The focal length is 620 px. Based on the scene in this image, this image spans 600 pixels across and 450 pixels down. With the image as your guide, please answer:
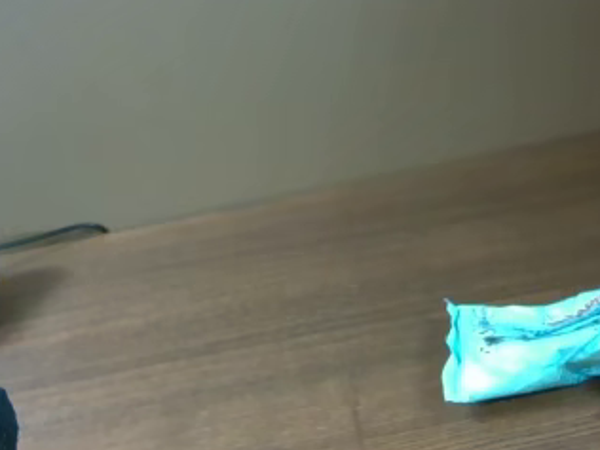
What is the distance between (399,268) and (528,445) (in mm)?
189

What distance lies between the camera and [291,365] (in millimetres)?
402

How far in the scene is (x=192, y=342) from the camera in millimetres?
441

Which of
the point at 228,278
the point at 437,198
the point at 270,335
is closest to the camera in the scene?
the point at 270,335

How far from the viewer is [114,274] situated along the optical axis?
54.8 centimetres

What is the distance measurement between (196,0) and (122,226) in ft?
0.78

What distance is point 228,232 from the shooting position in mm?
584

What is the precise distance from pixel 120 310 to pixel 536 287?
0.32 meters

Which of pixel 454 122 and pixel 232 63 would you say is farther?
pixel 454 122

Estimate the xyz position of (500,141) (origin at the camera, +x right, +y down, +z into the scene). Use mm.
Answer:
(215, -90, 652)

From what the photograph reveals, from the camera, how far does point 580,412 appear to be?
0.33 meters

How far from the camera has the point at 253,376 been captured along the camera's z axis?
15.70 inches

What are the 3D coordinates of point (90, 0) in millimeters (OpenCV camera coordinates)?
(-184, -197, 536)

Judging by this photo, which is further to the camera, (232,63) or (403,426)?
(232,63)

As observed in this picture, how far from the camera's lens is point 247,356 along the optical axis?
417 millimetres

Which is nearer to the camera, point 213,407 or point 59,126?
point 213,407

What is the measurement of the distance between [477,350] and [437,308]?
8.7 centimetres

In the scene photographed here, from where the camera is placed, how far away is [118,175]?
2.009 feet

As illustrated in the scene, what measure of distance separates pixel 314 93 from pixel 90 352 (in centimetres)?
31.4

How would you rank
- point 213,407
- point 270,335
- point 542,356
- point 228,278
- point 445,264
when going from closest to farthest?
point 542,356, point 213,407, point 270,335, point 445,264, point 228,278

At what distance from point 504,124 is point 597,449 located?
0.41 m

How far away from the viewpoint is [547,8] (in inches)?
23.46

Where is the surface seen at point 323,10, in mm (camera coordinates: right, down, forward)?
(22, -201, 568)
